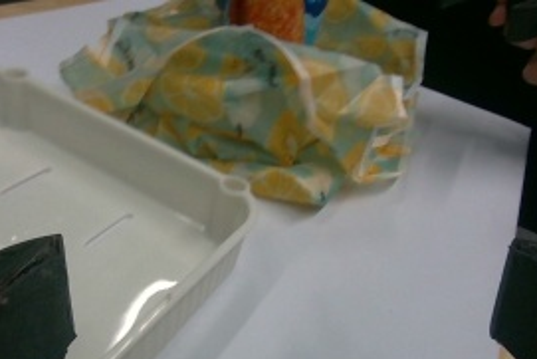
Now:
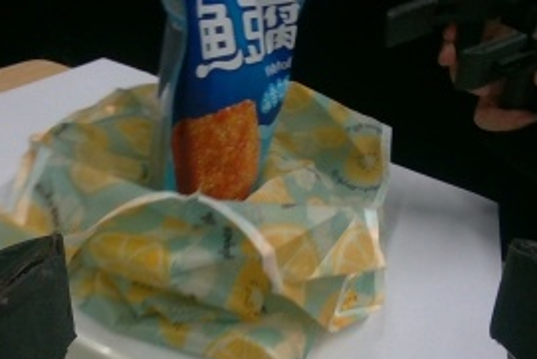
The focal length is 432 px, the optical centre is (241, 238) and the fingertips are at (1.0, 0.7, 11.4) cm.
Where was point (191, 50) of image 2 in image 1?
out of view
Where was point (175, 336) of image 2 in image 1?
[222, 167]
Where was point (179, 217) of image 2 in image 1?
[233, 53]
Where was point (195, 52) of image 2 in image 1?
out of view
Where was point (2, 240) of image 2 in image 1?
[90, 76]
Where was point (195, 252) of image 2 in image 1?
[245, 81]
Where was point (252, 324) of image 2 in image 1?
[287, 167]
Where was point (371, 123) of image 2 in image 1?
[409, 29]
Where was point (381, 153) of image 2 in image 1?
[416, 55]
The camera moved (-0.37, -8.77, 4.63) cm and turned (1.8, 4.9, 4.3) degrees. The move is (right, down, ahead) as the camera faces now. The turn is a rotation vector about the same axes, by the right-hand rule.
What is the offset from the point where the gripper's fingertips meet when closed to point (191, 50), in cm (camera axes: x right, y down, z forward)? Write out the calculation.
In image 1: out of view, so can't triangulate
Depth: about 21.7 cm
Right of the camera = (x - centre x) * depth / focal length = (191 - 241) * 21.7 / 432 = -2.5 cm
Down from the camera = (y - centre y) * depth / focal length = (50 - 238) * 21.7 / 432 = -9.4 cm
From the fingertips = (right, down, depth) - fingertips = (-2.5, -9.4, 21.7) - (1.0, 0.7, 11.4) = (-3.5, -10.1, 10.3) cm
Between the fingers? no
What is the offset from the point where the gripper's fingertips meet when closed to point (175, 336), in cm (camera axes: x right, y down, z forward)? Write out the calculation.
In image 1: (222, 167)
Lens distortion: small
Without the rotation = (222, 167) rotated by (-1.8, -4.9, -4.3) degrees = (180, 183)
Disparity in y = 183 - 336 = -153 px
Pixels from centre = 183 - 238 = -55 px
Depth = (focal length * move down - pixels from centre * move ahead) / disparity = (432 * (-8.77) - (-55) * 4.63) / (-153) = (-3788.64 - (-254.65)) / (-153) = -3533.99 / (-153) = 23.1 cm
Right of the camera = (x - centre x) * depth / focal length = (175 - 241) * 23.1 / 432 = -3.5 cm
Down from the camera = (y - centre y) * depth / focal length = (336 - 238) * 23.1 / 432 = 5.2 cm
From the fingertips = (right, down, depth) - fingertips = (-3.5, 5.2, 23.1) - (1.0, 0.7, 11.4) = (-4.5, 4.5, 11.7) cm
Between the fingers? no
